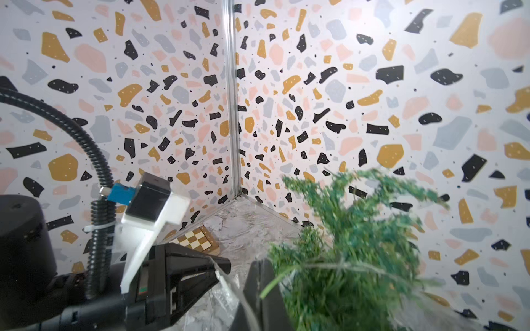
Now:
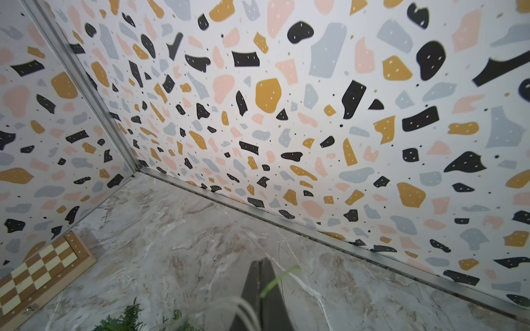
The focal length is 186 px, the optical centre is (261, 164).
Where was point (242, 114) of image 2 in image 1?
[360, 165]
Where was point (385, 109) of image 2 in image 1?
[506, 179]
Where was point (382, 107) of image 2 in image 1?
[503, 177]
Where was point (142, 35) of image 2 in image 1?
[297, 107]
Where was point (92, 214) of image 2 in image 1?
[212, 218]
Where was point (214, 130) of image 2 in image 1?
[328, 174]
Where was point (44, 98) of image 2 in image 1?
[214, 133]
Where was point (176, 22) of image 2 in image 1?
[329, 102]
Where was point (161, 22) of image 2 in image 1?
[317, 101]
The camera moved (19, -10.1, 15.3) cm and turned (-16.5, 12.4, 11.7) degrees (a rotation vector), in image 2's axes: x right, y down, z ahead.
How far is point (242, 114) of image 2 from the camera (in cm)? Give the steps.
Match in image 1: (360, 165)
Lens distortion: small
Corrected for the turn = (360, 165) rotated by (16.5, -12.4, -11.7) degrees = (310, 97)
Disparity in x = 310 - 242 = 68 px
Pixels from centre = 310 - 261 = 49 px
Depth = (focal length * move right - pixels from centre * move ahead) / disparity = (186 * 19 - 49 * 15.3) / 68 = (3534 - 749.7) / 68 = 2784.3 / 68 = 40.9 cm
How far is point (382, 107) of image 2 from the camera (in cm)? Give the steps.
Match in image 1: (503, 177)
Lens distortion: small
Corrected for the turn = (503, 177) rotated by (16.5, -12.4, -11.7) degrees = (420, 88)
Disparity in x = 420 - 382 = 38 px
Pixels from centre = 420 - 261 = 159 px
Depth = (focal length * move right - pixels from centre * move ahead) / disparity = (186 * 19 - 159 * 15.3) / 38 = (3534 - 2432.7) / 38 = 1101.3 / 38 = 29.0 cm
